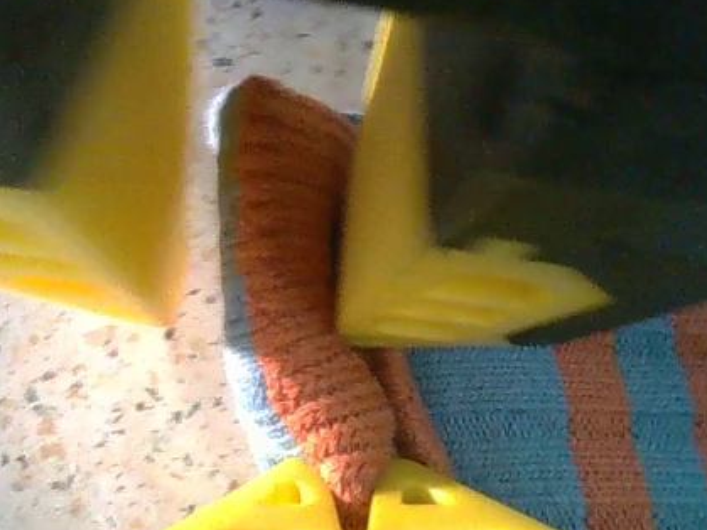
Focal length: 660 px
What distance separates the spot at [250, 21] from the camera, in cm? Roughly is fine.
That's 14 centimeters.
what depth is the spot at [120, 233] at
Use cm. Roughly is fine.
The camera is 6 centimeters from the spot at [120, 233].
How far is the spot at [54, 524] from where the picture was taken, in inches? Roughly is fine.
About 4 inches.
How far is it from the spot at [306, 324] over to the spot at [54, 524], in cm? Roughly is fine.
I get 6 centimeters.
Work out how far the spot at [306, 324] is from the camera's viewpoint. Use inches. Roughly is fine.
Estimated at 4 inches.
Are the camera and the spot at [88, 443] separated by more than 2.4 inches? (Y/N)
Y.
